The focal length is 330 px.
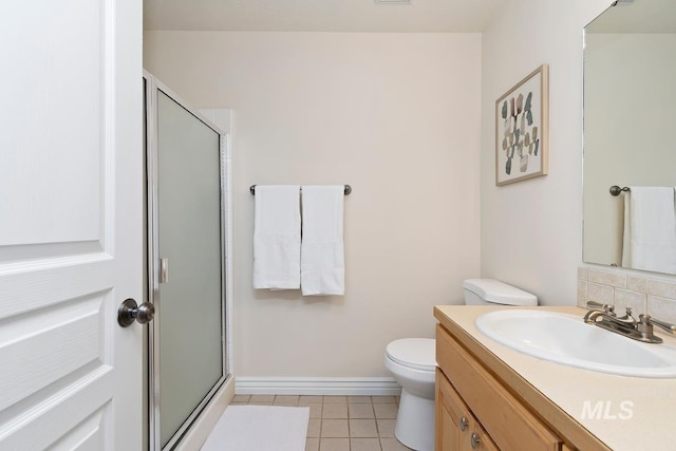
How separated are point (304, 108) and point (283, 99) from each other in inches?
5.6

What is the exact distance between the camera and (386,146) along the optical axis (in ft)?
6.70

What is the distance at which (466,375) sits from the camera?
0.92 meters

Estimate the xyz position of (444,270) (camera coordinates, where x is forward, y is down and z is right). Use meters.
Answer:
(2.04, 0.29, 0.67)

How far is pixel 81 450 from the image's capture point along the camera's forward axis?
0.65 meters

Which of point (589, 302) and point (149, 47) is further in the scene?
point (149, 47)

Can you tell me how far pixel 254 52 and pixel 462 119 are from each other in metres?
1.36

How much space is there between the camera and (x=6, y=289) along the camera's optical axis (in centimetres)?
51

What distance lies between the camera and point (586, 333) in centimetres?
95

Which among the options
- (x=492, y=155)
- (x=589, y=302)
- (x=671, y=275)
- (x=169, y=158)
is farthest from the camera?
(x=492, y=155)

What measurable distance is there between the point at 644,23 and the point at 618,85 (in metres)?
0.17

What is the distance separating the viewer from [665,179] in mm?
892

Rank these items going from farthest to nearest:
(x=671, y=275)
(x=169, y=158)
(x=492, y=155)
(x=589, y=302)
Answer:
(x=492, y=155) → (x=169, y=158) → (x=589, y=302) → (x=671, y=275)

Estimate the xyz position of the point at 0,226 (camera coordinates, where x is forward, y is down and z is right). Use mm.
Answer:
(514, 2, -533)

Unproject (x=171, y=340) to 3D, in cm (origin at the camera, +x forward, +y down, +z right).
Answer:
(138, 49, -70)

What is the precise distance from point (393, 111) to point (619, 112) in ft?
3.91

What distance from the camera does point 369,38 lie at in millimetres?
2021

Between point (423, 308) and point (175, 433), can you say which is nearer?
point (175, 433)

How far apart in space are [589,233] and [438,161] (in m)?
1.02

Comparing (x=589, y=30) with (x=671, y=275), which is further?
(x=589, y=30)

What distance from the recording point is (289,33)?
79.4 inches

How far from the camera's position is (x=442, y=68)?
2025mm

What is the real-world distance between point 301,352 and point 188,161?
4.30 feet
